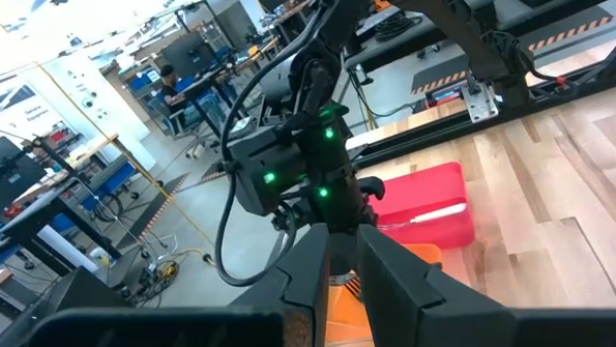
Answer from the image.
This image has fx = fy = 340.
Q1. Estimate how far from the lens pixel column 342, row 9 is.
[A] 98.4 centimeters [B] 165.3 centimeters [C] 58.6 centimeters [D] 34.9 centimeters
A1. [D] 34.9 centimeters

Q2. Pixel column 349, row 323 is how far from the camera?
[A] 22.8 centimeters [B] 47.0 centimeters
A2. [B] 47.0 centimeters

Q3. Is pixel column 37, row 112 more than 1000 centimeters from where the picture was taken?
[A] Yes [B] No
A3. [B] No

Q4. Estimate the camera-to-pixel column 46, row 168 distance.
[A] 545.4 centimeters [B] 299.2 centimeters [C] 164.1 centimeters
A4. [B] 299.2 centimeters

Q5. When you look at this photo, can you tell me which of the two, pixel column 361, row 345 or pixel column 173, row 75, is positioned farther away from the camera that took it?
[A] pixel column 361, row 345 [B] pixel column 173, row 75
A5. [B] pixel column 173, row 75

